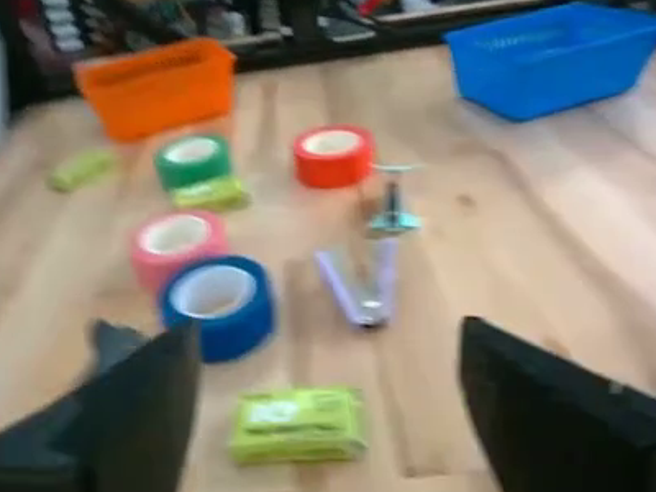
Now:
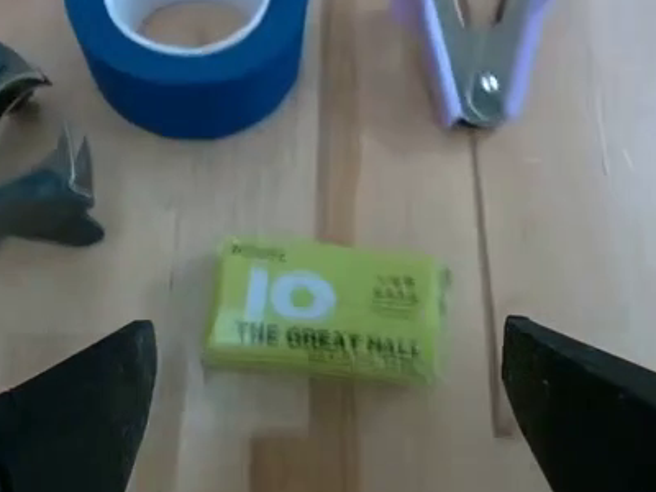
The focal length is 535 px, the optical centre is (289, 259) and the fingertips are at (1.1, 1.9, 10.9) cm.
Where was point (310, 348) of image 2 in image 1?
[285, 434]
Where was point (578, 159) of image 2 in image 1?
[432, 334]
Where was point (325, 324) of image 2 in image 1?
[292, 422]
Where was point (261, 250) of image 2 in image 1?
[259, 396]
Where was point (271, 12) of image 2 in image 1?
[253, 293]
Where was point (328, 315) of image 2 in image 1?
[294, 417]
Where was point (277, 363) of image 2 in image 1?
[270, 450]
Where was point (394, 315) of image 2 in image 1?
[327, 411]
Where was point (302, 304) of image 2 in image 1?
[280, 414]
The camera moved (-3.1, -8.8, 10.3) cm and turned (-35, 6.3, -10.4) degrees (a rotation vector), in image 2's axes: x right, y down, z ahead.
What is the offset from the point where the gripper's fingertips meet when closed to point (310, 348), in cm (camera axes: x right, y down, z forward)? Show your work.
Match in image 1: (285, 434)
Lens distortion: small
With the camera's turn undone = (285, 434) rotated by (35, -6.3, 10.4) degrees = (223, 89)
Parallax in y = 89 - 348 = -259 px
Pixels from centre = 89 - 259 = -170 px
Depth = (focal length · move down - pixels from centre · move ahead) / parallax = (535 · (-8.8) - (-170) · 10.3) / (-259) = (-4708 - (-1751)) / (-259) = -2957 / (-259) = 11.4 cm
Right of the camera = (x - centre x) · depth / focal length = (310 - 289) · 11.4 / 535 = 0.4 cm
Down from the camera = (y - centre y) · depth / focal length = (348 - 259) · 11.4 / 535 = 1.9 cm
From the fingertips = (right, down, depth) - fingertips = (0.4, 1.9, 11.4) - (1.1, 1.9, 10.9) = (-0.7, 0.0, 0.5) cm
Between the fingers? yes
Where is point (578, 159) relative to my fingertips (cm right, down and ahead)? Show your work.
Match in image 1: (432, 334)
Lens distortion: small
With the camera's turn undone = (432, 334) rotated by (35, -6.3, 10.4) degrees = (395, 13)
Parallax in x = 395 - 578 = -183 px
Pixels from centre = 395 - 289 = 106 px
Depth = (focal length · move right - pixels from centre · move ahead) / parallax = (535 · (-3.1) - 106 · 10.3) / (-183) = (-1658.5 - 1091.8) / (-183) = -2750.3 / (-183) = 15.0 cm
Right of the camera = (x - centre x) · depth / focal length = (578 - 289) · 15.0 / 535 = 8.1 cm
Down from the camera = (y - centre y) · depth / focal length = (159 - 259) · 15.0 / 535 = -2.8 cm
From the fingertips = (right, down, depth) - fingertips = (8.1, -2.8, 15.0) - (1.1, 1.9, 10.9) = (7.0, -4.7, 4.1) cm
Between the fingers? no
